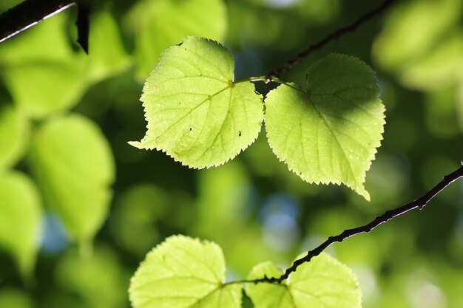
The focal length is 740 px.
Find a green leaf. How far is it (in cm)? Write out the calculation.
Position in the image: (328, 122)
Endpoints: (318, 182), (340, 55)
Span in pixels = sqrt((340 - 318)**2 + (182 - 55)**2) = 129 px
Actual span ~ 5.8 cm
Distance = focal length * actual span / span in pixels = 740 * 5.8 / 129 = 33.3 cm
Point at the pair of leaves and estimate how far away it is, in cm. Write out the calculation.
Position in the image: (237, 114)
Endpoints: (141, 97), (381, 130)
Span in pixels = sqrt((381 - 141)**2 + (130 - 97)**2) = 242 px
Actual span ~ 10.9 cm
Distance = focal length * actual span / span in pixels = 740 * 10.9 / 242 = 33.3 cm
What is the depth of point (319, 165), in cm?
33.2
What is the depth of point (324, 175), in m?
0.333
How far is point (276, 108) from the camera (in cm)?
33.4
